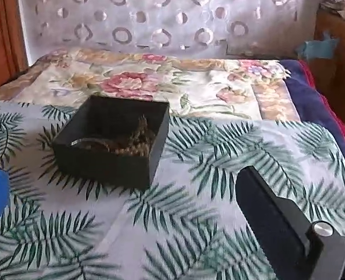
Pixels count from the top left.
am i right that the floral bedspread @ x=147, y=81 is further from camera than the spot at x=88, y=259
yes
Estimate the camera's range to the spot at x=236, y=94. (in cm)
116.1 cm
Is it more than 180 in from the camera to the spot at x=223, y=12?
no
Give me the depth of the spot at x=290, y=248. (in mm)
77 mm
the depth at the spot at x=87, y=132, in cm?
41.8 cm
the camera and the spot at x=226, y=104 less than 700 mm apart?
no
